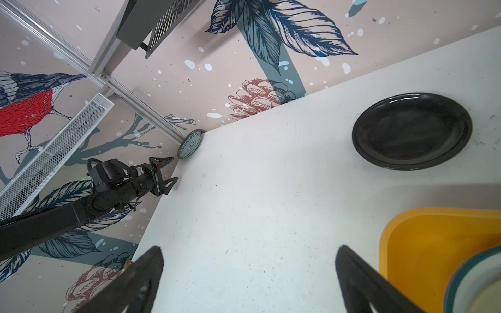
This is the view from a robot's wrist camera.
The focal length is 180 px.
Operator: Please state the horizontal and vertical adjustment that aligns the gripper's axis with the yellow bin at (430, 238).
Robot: Go 22 centimetres to the right and 9 centimetres down.
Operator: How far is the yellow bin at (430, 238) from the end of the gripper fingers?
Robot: Something like 25 centimetres.
